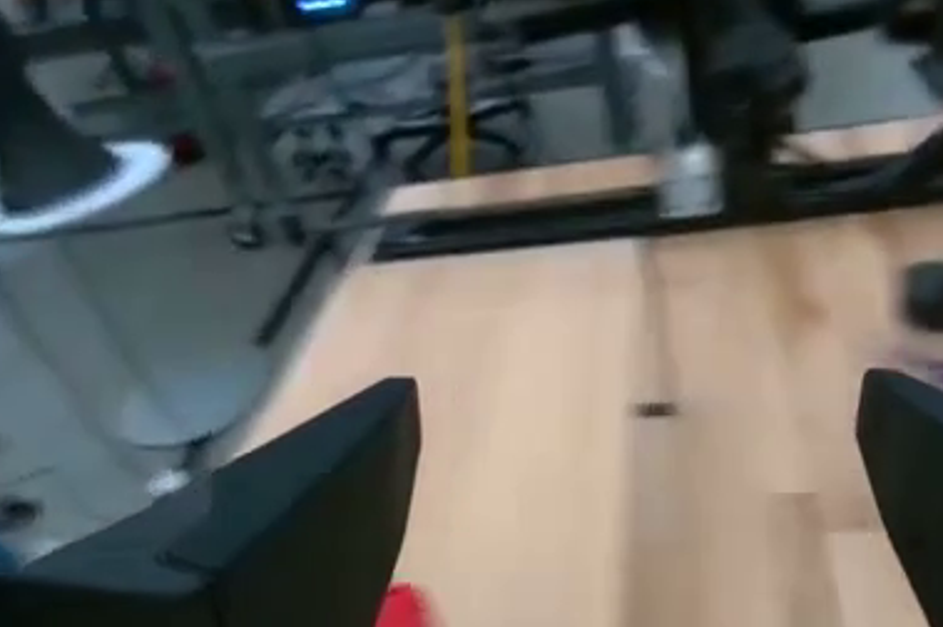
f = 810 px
Which side of the fingers is the lid near [936, 284] on, and how far over (cm)? -> 19.5 centimeters to the right
